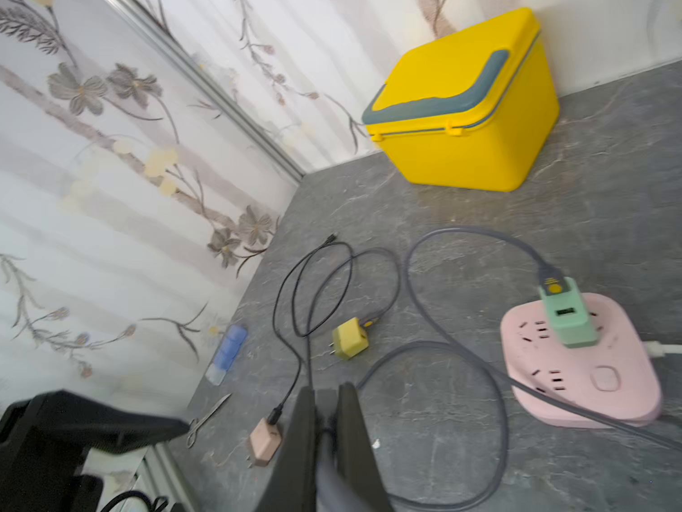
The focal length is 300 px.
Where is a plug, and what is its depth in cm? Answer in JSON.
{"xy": [569, 317], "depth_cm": 23.6}
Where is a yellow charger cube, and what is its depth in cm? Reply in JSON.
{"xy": [350, 336], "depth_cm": 43.6}
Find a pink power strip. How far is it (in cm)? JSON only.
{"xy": [602, 377], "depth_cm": 23.7}
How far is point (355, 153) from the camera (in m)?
0.788
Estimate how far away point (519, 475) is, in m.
0.264
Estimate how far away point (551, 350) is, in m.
0.269
